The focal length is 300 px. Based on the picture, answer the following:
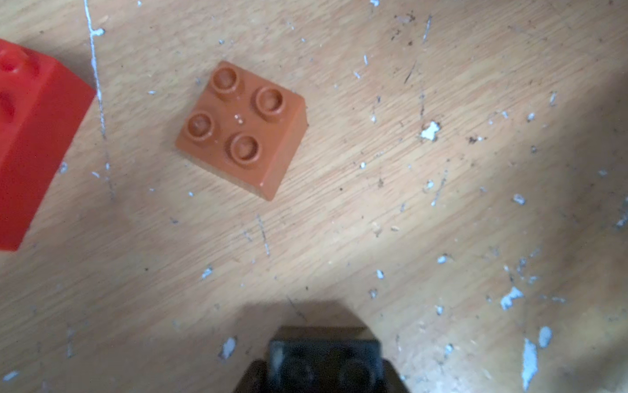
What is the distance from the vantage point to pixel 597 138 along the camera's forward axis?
4.35 inches

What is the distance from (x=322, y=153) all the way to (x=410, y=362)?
0.240ft

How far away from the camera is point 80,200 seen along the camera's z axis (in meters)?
0.107

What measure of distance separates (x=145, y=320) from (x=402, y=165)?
10.2 centimetres

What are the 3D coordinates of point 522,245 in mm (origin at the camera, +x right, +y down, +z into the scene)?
(73, 16, 103)

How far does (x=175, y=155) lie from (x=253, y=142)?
0.039 meters

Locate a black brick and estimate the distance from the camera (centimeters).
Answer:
(324,368), 8.0 centimeters

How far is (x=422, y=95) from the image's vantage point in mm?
114

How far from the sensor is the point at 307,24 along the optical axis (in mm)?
121

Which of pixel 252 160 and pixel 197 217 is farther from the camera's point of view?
pixel 197 217

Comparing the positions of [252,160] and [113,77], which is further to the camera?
[113,77]

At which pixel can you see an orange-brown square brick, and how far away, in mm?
(241, 128), 92 mm

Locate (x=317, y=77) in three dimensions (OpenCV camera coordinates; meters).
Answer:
(0.002, -0.043, 0.116)

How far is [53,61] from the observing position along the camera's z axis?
0.328 ft

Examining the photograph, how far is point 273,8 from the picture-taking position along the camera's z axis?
123mm

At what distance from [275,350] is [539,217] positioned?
0.099m

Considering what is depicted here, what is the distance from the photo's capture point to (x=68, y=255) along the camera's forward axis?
0.103 m

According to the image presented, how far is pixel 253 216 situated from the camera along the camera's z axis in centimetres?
10.6
